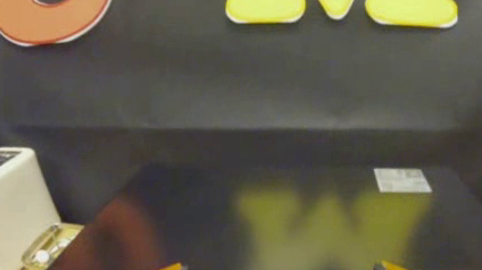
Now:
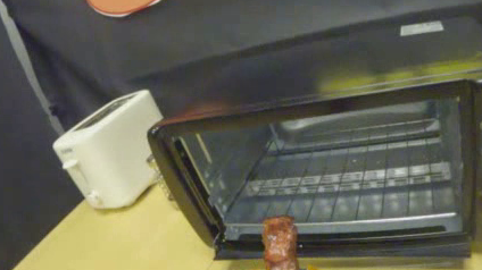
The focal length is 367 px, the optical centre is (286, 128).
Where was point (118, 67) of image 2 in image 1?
[5, 107]
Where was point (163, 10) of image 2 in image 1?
[74, 52]
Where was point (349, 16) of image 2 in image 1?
[291, 116]
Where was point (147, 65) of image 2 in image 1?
[39, 114]
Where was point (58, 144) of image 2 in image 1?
out of view
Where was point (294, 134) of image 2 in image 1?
hidden
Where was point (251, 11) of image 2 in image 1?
[175, 84]
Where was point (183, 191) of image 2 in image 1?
out of view
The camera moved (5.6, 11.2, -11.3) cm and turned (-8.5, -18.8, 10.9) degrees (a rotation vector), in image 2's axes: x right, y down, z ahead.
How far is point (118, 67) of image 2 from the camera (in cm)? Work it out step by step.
Match in image 1: (5, 107)
Lens distortion: too large to triangulate
Estimated depth ~ 76.9 cm
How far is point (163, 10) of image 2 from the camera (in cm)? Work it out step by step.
Match in image 1: (74, 52)
Lens distortion: too large to triangulate
Estimated depth ~ 69.2 cm
